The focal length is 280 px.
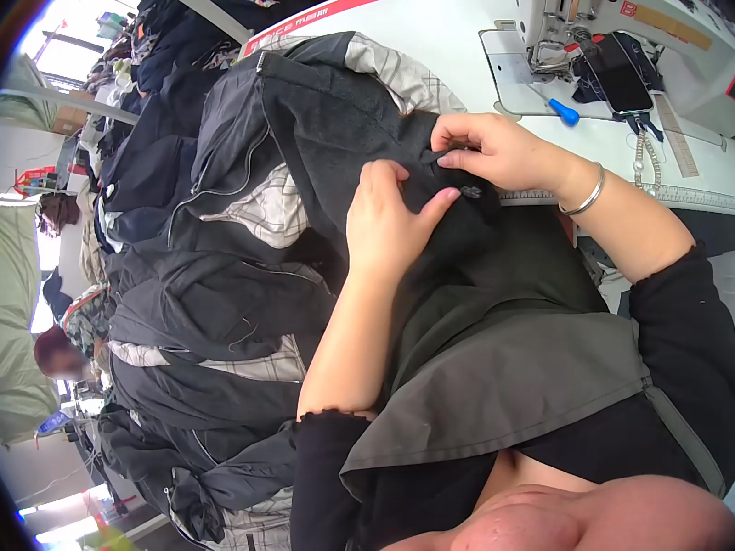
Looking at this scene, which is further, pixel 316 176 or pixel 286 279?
pixel 286 279

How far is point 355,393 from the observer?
0.988ft

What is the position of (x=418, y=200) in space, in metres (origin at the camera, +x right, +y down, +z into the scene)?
(0.054, -0.082, 0.299)

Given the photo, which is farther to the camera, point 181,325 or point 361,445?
point 181,325

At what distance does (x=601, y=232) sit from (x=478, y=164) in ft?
0.476

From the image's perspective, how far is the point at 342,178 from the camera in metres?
0.322

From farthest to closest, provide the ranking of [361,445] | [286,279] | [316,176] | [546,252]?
[286,279] → [546,252] → [316,176] → [361,445]

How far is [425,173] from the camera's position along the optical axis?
26.8 cm

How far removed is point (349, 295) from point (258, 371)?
0.792 ft

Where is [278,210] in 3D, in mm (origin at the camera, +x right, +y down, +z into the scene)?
(-127, -91, 381)

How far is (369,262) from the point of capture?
0.276 meters

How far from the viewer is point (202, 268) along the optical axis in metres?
0.412

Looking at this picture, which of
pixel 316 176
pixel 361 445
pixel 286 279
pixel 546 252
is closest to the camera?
pixel 361 445

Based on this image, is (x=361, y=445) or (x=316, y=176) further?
(x=316, y=176)

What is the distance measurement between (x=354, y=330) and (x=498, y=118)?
9.76 inches

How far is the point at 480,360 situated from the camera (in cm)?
22.7

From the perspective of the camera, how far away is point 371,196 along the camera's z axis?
0.882 ft

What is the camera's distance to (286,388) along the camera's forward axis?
1.361ft

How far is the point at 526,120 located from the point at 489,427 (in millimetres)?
357

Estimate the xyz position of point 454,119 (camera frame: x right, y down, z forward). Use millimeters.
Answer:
(73, -135, 209)

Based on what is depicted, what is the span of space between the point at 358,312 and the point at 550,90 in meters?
0.396

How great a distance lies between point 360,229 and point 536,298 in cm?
26.2

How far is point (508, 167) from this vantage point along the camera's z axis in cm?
20.4
